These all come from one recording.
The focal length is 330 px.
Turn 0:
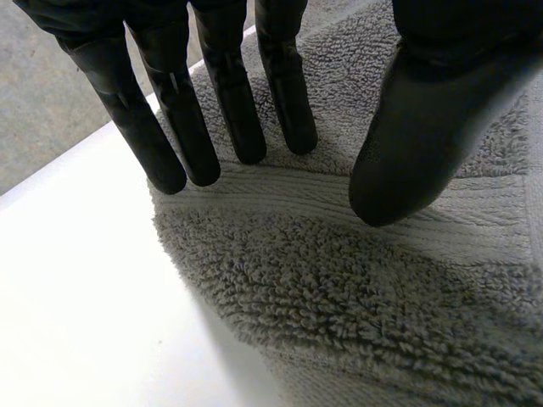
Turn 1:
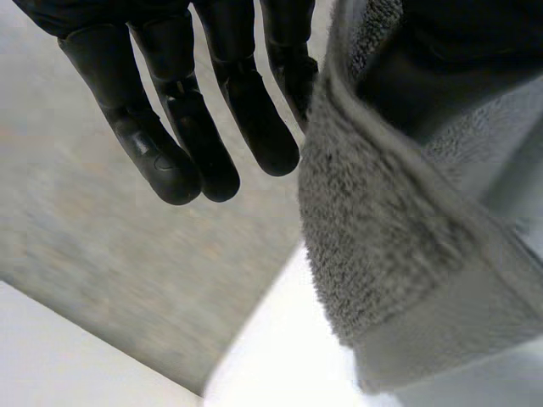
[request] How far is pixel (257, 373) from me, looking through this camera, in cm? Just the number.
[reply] 51
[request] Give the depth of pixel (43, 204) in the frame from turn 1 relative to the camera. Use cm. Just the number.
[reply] 62
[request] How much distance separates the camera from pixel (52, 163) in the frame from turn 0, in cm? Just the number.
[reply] 58
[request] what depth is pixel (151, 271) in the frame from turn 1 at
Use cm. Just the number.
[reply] 66
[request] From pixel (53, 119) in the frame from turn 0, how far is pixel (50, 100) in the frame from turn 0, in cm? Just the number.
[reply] 3
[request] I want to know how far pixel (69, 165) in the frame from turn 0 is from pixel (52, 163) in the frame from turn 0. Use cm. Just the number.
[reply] 16
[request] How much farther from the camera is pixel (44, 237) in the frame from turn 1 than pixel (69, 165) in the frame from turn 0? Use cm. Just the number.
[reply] 15
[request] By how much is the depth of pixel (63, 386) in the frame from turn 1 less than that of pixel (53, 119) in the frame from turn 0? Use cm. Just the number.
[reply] 10
